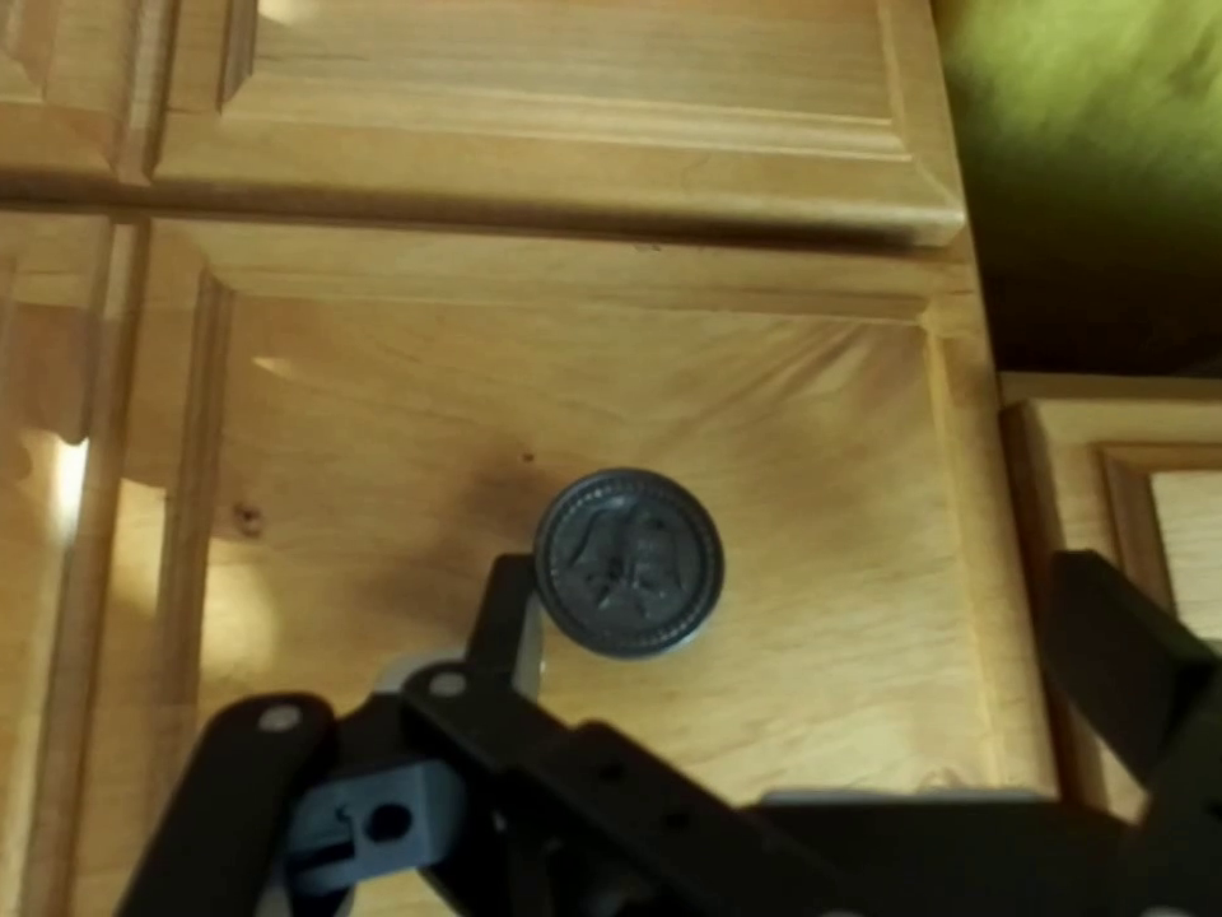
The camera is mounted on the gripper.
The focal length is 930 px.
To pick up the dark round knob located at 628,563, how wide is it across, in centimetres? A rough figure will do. About 3 cm.
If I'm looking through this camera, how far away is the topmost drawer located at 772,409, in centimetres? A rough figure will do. Somewhere near 18 cm.
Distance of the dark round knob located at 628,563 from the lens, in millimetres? That's 149 mm.
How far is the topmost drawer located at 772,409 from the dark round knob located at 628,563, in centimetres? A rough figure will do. Just about 5 cm.
